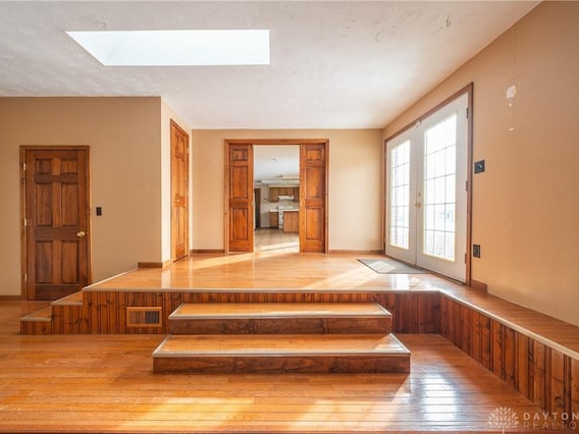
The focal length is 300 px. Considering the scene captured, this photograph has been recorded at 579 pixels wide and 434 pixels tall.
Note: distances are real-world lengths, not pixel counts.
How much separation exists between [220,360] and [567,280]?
2.46 m

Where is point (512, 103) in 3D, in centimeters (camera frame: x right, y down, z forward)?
(184, -94, 256)

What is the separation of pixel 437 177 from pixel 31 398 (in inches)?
169

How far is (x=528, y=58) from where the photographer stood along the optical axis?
2.39m

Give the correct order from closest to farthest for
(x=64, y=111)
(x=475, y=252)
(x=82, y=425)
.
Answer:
(x=82, y=425), (x=475, y=252), (x=64, y=111)

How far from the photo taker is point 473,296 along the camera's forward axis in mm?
2777

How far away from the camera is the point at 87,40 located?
270 centimetres

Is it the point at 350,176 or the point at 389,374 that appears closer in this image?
the point at 389,374

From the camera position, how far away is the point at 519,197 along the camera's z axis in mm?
2485

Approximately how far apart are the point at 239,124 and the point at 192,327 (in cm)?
375

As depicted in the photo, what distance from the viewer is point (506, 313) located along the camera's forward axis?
2.32 metres

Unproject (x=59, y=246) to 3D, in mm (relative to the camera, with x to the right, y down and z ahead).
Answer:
(-3098, 389, 3863)

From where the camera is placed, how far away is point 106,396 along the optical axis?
1862mm

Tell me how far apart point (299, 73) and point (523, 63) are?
1961mm

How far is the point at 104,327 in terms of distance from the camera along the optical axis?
9.48 ft

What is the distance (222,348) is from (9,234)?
3634mm

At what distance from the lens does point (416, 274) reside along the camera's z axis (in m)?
3.73

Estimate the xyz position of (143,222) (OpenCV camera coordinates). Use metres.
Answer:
(-1.99, 0.07, 3.95)

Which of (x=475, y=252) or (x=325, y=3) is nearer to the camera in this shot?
(x=325, y=3)

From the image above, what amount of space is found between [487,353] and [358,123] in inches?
158

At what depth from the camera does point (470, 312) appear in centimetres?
255

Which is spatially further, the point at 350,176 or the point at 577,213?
the point at 350,176

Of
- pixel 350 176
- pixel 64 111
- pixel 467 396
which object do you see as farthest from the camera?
pixel 350 176
